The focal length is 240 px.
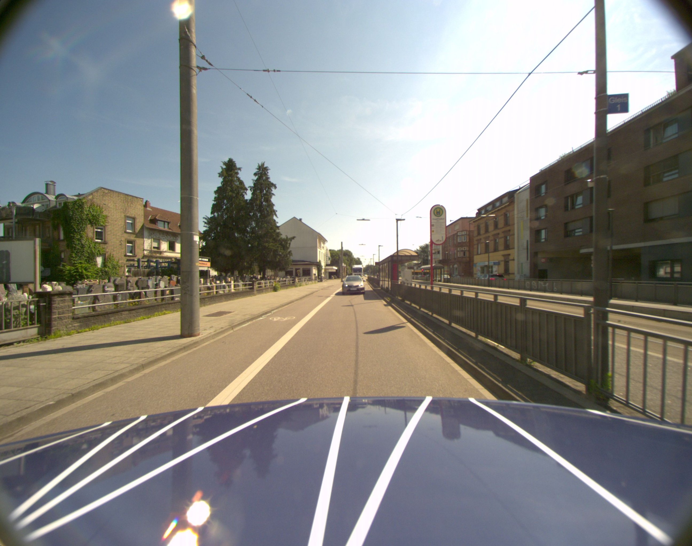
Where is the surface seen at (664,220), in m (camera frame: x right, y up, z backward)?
(24.06, 4.20, -18.47)

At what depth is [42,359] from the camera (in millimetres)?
4499

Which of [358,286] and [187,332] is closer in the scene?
[187,332]

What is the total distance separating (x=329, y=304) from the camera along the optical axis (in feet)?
43.9

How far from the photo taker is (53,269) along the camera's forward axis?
88.0 feet

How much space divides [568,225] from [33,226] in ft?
200

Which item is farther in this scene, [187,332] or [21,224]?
[21,224]

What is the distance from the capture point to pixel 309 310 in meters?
11.1

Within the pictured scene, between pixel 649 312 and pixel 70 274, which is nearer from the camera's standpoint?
pixel 649 312

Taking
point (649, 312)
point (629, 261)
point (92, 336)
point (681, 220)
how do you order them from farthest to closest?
1. point (629, 261)
2. point (681, 220)
3. point (649, 312)
4. point (92, 336)

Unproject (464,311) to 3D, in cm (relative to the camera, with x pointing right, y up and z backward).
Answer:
(256, -77, -528)

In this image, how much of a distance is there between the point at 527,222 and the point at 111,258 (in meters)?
54.6

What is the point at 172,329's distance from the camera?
5.13 m

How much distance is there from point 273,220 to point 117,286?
60.1ft

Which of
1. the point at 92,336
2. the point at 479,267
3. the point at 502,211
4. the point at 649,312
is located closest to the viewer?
the point at 92,336

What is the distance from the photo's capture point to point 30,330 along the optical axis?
195 inches

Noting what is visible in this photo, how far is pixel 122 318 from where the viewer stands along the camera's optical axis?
6922 mm

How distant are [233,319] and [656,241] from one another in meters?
29.9

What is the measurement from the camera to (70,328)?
18.6ft

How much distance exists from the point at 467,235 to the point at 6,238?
73327mm

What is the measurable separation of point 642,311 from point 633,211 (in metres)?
18.0

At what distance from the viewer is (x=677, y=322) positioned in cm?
829

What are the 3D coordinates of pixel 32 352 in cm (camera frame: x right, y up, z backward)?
(-627, -153, -484)
